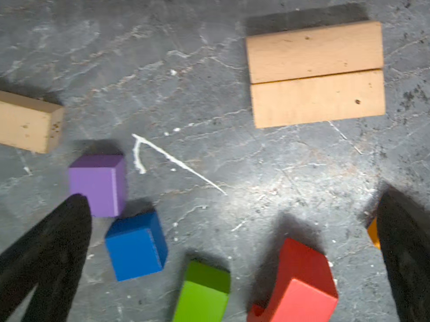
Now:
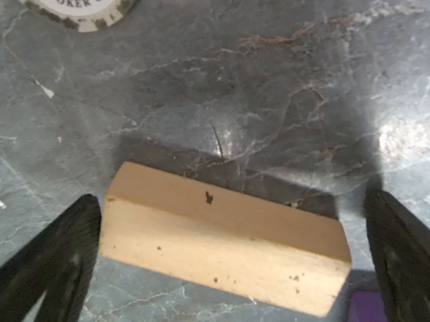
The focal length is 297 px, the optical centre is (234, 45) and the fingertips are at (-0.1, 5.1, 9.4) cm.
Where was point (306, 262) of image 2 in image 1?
[28, 114]
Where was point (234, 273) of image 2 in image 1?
out of view
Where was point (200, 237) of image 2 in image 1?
out of view
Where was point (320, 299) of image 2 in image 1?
[39, 140]
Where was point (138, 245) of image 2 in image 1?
out of view
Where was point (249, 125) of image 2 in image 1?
[13, 52]
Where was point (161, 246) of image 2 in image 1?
out of view
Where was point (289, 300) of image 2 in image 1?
[24, 142]
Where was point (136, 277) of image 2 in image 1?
out of view
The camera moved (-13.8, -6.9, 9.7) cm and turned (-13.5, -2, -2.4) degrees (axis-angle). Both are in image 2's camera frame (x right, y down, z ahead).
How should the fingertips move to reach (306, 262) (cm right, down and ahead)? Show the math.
Match in image 1: (28, 114)
Lens distortion: small
Without the rotation = (28, 114) rotated by (13.5, 2, 2.4) degrees = (46, 34)
Shift in x = 46 − 306 = -260 px
Pixels from centre = 46 − 234 = -188 px
Depth = (focal length × move right − pixels from centre × move ahead) / shift = (297 × (-13.8) − (-188) × 9.7) / (-260) = (-4098.6 − (-1823.6)) / (-260) = -2275 / (-260) = 8.8 cm
Right of the camera ≈ 2.1 cm
Down from the camera ≈ 6.0 cm
Offset = (right, down, depth) − fingertips = (2.1, 6.0, 8.8) − (-0.1, 5.1, 9.4) = (2.2, 0.9, -0.6) cm
Is that point where the fingertips would close? maybe
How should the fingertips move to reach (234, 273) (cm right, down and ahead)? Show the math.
Match in image 1: out of view, so can't triangulate
Estimated depth ≈ 9.2 cm
Right of the camera ≈ 0.0 cm
Down from the camera ≈ 6.7 cm
Offset = (right, down, depth) − fingertips = (0.0, 6.7, 9.2) − (-0.1, 5.1, 9.4) = (0.1, 1.6, -0.2) cm
Is that point where the fingertips would close? maybe
